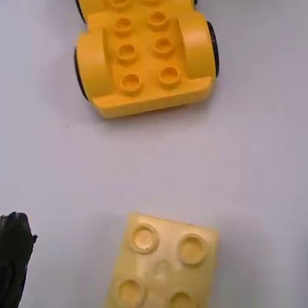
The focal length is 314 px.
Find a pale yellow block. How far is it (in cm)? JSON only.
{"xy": [162, 267], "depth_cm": 10.1}
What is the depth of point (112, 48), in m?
0.140
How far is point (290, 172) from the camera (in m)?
0.133
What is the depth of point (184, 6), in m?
0.150
